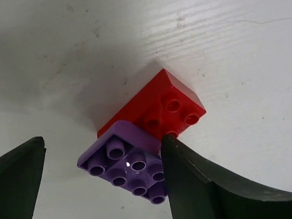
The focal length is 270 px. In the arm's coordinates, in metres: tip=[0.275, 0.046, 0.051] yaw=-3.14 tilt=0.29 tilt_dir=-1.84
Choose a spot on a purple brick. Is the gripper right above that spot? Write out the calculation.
Purple brick: at (127, 162)
Spot straight below the gripper: (102, 140)
Offset right in the image ≈ 0.013 m
Offset up in the image ≈ -0.009 m
Image right, in the arm's axes = (cos(yaw), sin(yaw)) = (cos(-3.14), sin(-3.14)) = (-1.000, -0.002)
Image up, in the arm's axes = (-sin(yaw), cos(yaw)) = (0.002, -1.000)
Move = offset right * image right + offset up * image up = 0.013 * (-1.000, -0.002) + (-0.009) * (0.002, -1.000) = (-0.013, 0.009) m
Goal = tip + move = (0.275, 0.046) + (-0.013, 0.009) = (0.262, 0.055) m
Distance to move = sqrt((-0.013)^2 + 0.009^2) = 0.016 m
Lined up (within 0.02 m)? 0.016 < 0.02, so yes
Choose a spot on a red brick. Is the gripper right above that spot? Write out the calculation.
Red brick: at (161, 108)
Spot straight below the gripper: (102, 140)
Offset right in the image ≈ 0.033 m
Offset up in the image ≈ 0.017 m
Image right, in the arm's axes = (cos(yaw), sin(yaw)) = (cos(-3.14), sin(-3.14)) = (-1.000, -0.002)
Image up, in the arm's axes = (-sin(yaw), cos(yaw)) = (0.002, -1.000)
Move = offset right * image right + offset up * image up = 0.033 * (-1.000, -0.002) + 0.017 * (0.002, -1.000) = (-0.033, -0.017) m
Goal = tip + move = (0.275, 0.046) + (-0.033, -0.017) = (0.242, 0.029) m
Distance to move = sqrt((-0.033)^2 + (-0.017)^2) = 0.037 m
Lined up (within 0.02 m)? 0.037 >= 0.02, so no
